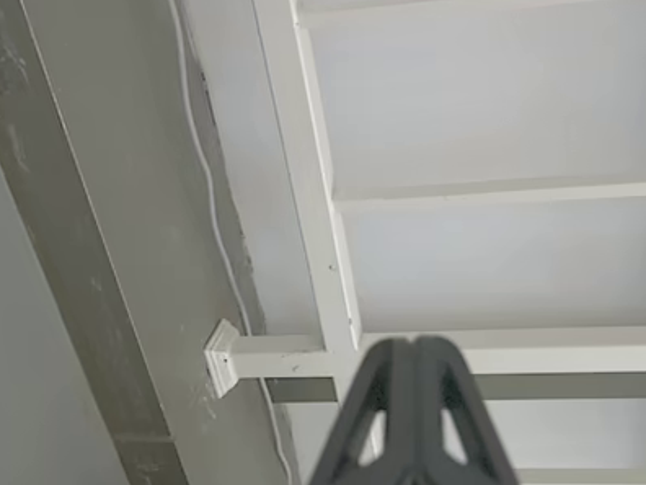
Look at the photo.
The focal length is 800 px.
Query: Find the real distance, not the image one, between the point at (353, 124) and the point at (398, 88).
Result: 3.1 inches
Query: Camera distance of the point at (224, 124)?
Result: 43.4 inches
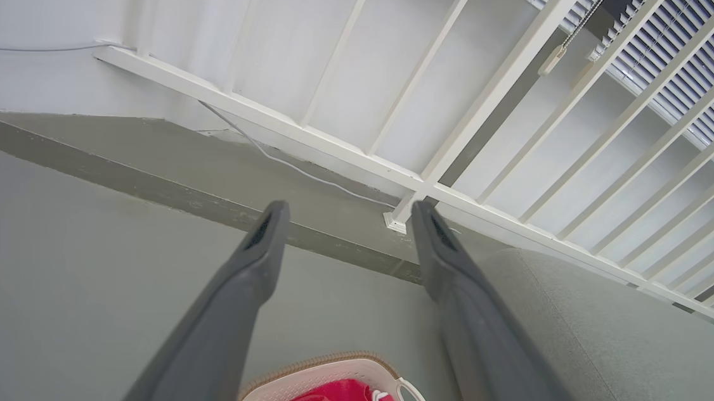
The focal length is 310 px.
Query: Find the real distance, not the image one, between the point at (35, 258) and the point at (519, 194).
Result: 49.7 inches
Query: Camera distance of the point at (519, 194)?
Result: 42.8 inches
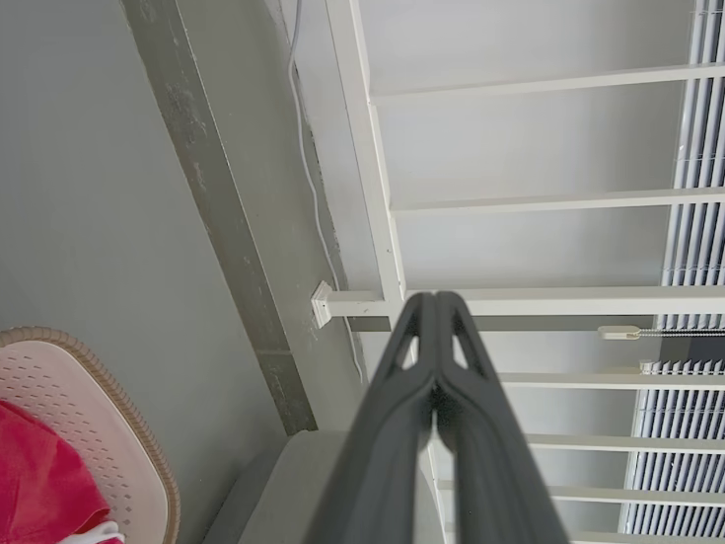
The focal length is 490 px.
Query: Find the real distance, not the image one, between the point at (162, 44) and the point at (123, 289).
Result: 12.6 inches
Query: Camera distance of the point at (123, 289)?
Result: 25.1 inches
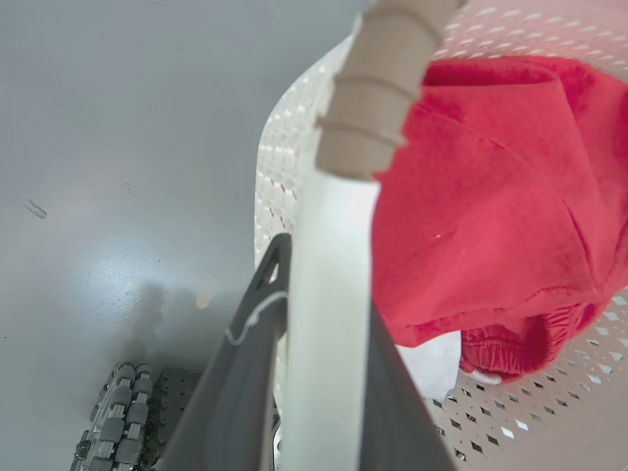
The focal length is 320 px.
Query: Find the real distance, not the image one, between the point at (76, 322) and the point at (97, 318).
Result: 0.9 inches
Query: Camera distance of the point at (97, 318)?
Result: 13.8 inches
